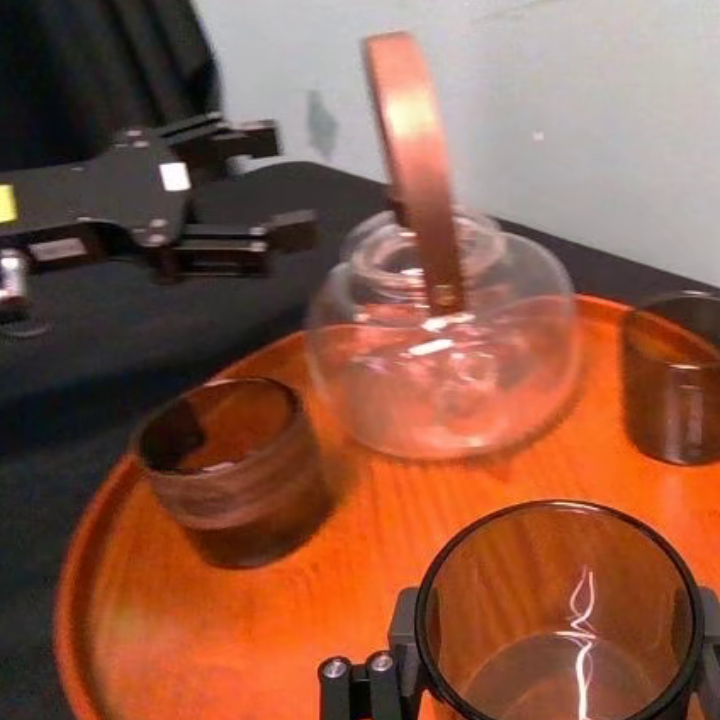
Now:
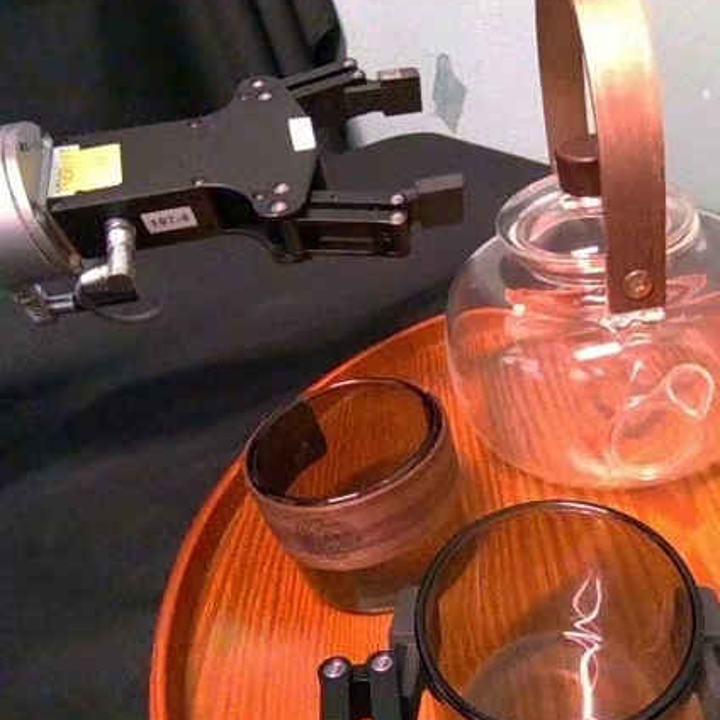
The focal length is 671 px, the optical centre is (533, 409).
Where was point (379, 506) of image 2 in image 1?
[249, 473]
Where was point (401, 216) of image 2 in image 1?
[263, 244]
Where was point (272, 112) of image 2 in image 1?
[147, 158]
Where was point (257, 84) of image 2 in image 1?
[132, 133]
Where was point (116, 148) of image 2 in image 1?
[7, 188]
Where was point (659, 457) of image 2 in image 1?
[481, 431]
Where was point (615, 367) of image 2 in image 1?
[441, 361]
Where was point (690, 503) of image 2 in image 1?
[509, 467]
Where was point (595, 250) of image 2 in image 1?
[422, 269]
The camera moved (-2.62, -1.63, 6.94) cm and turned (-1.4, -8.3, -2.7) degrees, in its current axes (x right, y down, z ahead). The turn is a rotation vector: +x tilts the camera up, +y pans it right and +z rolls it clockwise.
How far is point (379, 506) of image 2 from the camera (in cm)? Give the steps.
In image 1: (249, 473)
Lens distortion: small
Corrected for the turn = (249, 473) rotated by (1.4, 8.3, 2.7) degrees = (356, 443)
Disparity in y = 443 − 506 = -63 px
Pixels from centre = 443 − 409 = 34 px
Depth = (focal length × move down − pixels from centre × move ahead) / disparity = (671 × (-1.63) − 34 × 6.94) / (-63) = (-1093.73 − 235.96) / (-63) = -1329.69 / (-63) = 21.1 cm
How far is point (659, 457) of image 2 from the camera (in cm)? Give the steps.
In image 1: (481, 431)
Lens distortion: small
Corrected for the turn = (481, 431) rotated by (1.4, 8.3, 2.7) degrees = (578, 414)
Disparity in x = 578 − 659 = -81 px
Pixels from centre = 578 − 533 = 45 px
Depth = (focal length × move right − pixels from centre × move ahead) / disparity = (671 × (-2.62) − 45 × 6.94) / (-81) = (-1758.02 − 312.3) / (-81) = -2070.32 / (-81) = 25.6 cm
